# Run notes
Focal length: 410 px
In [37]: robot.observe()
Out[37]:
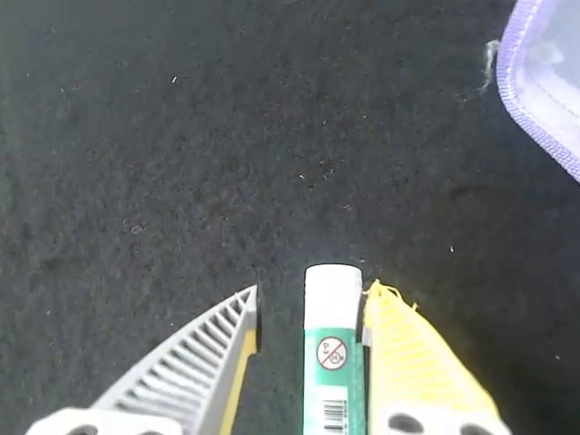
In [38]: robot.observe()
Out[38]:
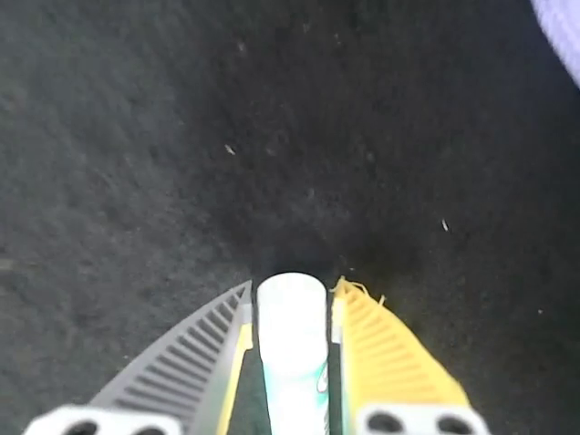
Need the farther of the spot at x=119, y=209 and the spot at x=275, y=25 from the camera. spot at x=119, y=209
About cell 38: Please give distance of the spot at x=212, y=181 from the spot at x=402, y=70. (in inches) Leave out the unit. 3.0
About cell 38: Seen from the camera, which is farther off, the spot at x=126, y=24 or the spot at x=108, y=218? spot at x=108, y=218
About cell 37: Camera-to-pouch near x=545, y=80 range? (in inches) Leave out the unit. 6.3
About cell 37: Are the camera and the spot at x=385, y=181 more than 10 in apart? no
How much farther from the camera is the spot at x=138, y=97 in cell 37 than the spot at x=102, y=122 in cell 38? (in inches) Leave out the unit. 3.9
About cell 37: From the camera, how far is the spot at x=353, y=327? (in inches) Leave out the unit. 5.4
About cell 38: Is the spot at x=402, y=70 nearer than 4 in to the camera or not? no
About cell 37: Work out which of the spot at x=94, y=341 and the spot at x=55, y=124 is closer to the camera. spot at x=94, y=341
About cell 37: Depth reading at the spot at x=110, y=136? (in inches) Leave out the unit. 9.4
